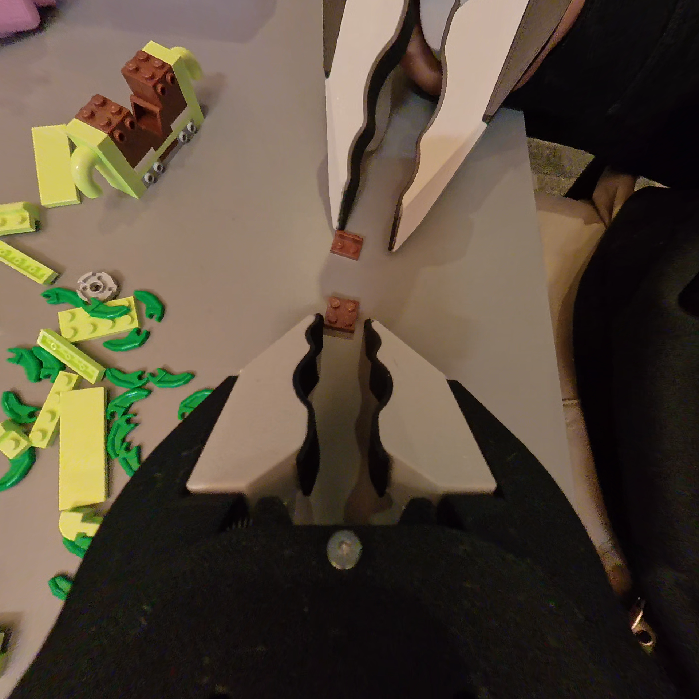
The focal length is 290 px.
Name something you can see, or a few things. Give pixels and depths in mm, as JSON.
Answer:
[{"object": "square brown plate", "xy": [341, 314], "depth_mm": 152}, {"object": "grey table", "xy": [234, 234], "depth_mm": 160}]

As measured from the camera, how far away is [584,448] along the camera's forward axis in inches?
6.70

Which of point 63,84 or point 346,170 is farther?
point 63,84

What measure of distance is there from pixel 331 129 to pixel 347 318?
0.298 ft

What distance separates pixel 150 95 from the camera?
0.466 ft

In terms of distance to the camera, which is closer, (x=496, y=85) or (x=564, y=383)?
(x=496, y=85)

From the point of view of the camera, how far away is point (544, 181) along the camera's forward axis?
42.34 inches

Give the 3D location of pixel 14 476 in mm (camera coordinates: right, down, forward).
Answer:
(-137, 52, 120)

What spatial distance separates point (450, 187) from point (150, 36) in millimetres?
208

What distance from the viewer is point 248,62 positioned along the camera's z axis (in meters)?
0.187

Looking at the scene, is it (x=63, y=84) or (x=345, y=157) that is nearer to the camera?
(x=345, y=157)

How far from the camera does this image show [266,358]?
0.342ft

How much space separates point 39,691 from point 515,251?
0.228 m

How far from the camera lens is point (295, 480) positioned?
0.228 feet

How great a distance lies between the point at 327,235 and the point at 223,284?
0.207ft

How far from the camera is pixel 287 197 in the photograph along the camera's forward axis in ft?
0.555

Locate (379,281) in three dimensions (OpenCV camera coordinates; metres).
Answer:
(0.017, -0.038, 0.165)

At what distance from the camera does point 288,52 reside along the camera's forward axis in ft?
0.634
